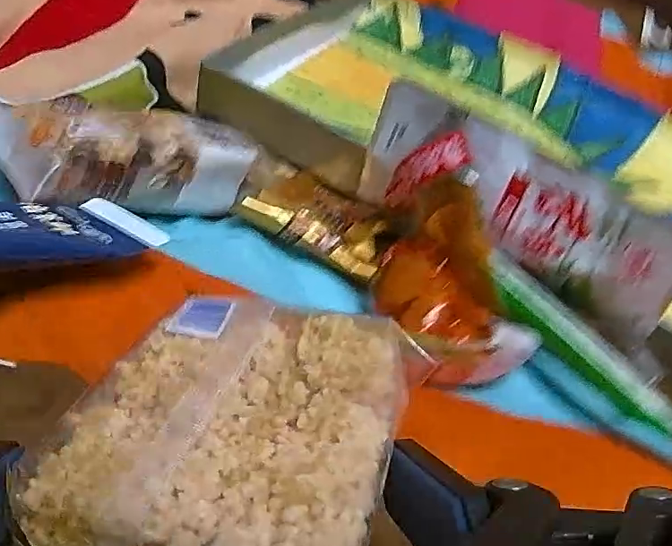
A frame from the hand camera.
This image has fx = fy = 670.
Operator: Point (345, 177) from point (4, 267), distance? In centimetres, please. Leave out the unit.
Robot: 20.2
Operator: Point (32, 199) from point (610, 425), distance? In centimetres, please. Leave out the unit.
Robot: 23.1
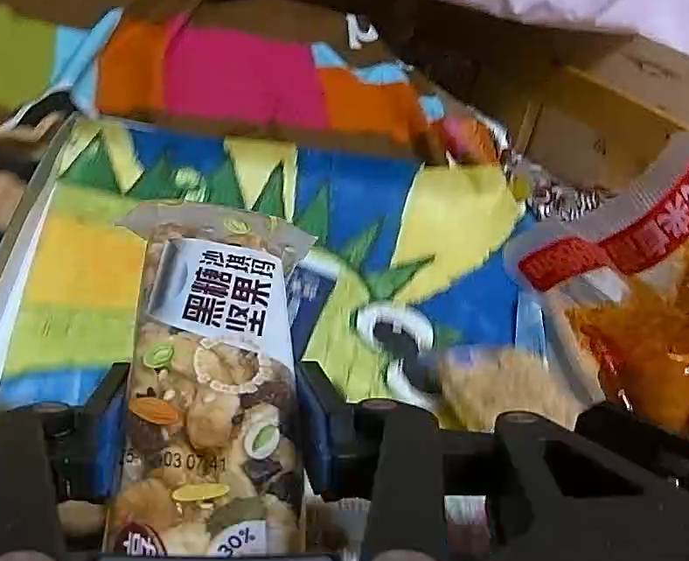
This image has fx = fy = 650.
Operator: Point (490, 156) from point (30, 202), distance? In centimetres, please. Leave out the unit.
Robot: 42.4
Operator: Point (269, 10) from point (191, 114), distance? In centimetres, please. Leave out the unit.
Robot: 15.7
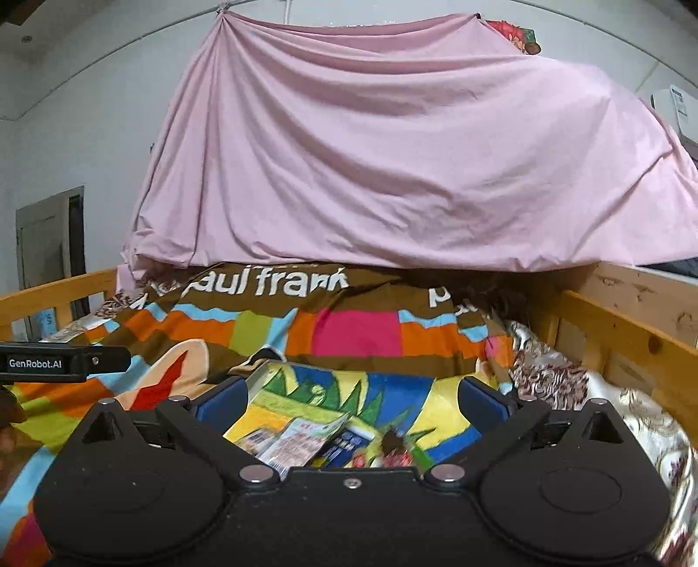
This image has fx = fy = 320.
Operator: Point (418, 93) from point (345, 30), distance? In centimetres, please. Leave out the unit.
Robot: 48.8
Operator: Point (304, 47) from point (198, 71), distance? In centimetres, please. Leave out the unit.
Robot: 38.6
